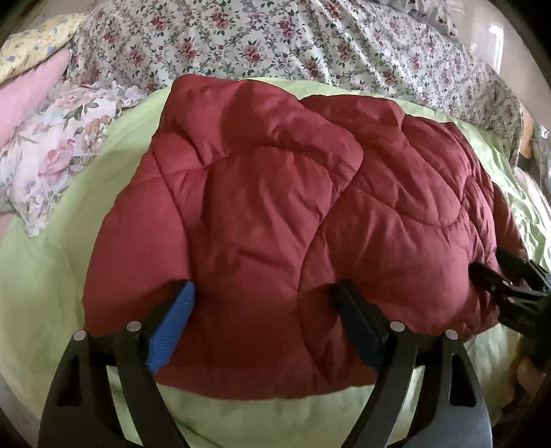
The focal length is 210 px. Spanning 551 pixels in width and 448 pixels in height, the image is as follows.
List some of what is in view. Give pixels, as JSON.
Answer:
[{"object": "floral-patterned quilt", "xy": [276, 38]}]

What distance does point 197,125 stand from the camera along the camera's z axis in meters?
0.157

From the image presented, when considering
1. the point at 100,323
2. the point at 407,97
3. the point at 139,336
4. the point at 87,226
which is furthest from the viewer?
the point at 407,97

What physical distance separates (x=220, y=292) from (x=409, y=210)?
0.404ft

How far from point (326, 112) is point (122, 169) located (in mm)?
312

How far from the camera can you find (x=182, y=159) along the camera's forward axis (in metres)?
0.143

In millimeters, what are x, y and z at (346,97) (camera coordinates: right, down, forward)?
(94, -151, 204)

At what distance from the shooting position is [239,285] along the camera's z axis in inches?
3.84

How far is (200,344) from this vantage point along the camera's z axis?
0.092m

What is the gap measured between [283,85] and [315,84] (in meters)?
0.078

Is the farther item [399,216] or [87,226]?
[87,226]

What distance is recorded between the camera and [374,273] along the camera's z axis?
0.322 ft

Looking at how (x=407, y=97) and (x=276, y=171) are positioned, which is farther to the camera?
(x=407, y=97)

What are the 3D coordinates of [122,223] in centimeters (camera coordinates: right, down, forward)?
(-9.0, -0.1, 11.1)

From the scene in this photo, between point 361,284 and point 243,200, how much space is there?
0.257 feet

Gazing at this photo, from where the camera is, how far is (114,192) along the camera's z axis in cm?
25.1

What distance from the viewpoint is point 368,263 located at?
0.329 ft

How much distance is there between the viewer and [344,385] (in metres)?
0.085
